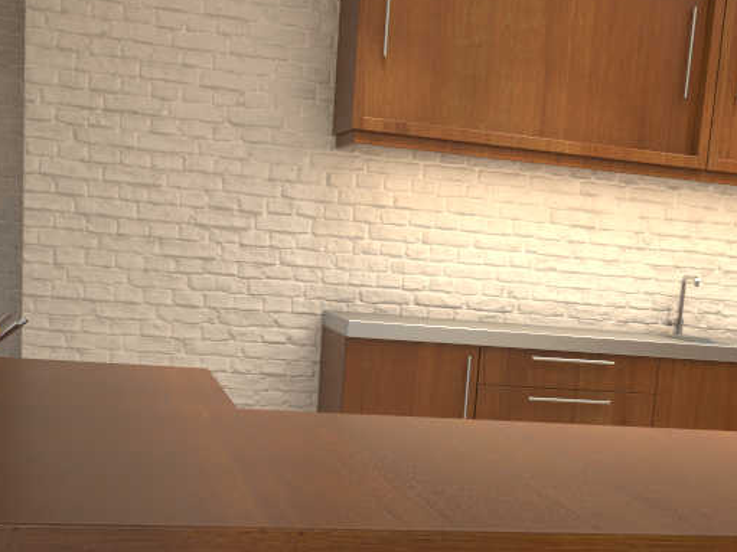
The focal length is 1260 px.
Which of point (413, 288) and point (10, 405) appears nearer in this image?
point (10, 405)

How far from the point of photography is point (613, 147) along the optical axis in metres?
5.81

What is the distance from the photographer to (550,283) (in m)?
6.26

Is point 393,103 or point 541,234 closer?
point 393,103

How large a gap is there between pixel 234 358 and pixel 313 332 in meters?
0.39

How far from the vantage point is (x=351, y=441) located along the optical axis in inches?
85.4

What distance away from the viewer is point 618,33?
5863 millimetres

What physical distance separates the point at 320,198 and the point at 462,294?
81 centimetres

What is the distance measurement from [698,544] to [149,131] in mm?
4562

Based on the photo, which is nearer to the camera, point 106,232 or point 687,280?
point 106,232

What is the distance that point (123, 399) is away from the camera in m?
2.48

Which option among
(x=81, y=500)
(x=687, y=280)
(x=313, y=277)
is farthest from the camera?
(x=687, y=280)

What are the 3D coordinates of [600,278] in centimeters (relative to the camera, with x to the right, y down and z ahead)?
(116, 1, 631)

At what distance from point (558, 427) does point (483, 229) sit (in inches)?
144

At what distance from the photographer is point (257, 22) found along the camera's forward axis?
5.92 meters

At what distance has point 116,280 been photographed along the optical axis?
583 centimetres

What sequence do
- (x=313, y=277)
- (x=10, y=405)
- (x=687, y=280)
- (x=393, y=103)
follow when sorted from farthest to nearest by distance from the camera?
(x=687, y=280)
(x=313, y=277)
(x=393, y=103)
(x=10, y=405)

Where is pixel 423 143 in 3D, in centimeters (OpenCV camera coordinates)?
(24, -56, 565)

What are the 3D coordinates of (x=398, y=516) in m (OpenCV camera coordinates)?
(0.04, 0.31, 1.59)

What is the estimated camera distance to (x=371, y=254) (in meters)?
6.07

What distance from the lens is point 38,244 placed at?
5.76m

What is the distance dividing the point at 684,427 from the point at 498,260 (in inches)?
47.8

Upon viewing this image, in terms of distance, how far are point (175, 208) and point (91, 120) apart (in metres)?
0.50
